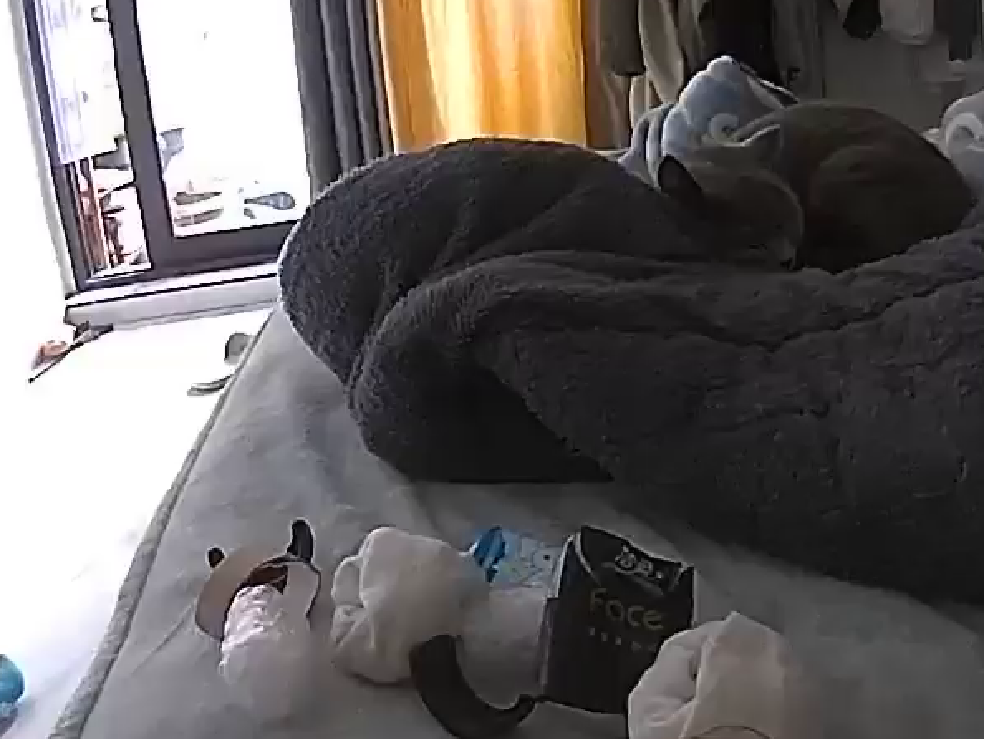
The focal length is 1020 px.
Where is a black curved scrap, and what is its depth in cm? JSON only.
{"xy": [472, 698], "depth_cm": 38.5}
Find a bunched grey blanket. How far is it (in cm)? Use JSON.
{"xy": [945, 421], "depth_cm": 44.2}
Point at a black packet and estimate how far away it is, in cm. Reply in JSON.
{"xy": [622, 632], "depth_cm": 37.4}
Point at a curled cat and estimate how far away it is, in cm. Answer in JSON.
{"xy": [845, 189], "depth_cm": 69.5}
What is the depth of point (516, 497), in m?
0.556
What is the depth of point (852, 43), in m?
2.106
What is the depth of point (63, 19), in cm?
220.5
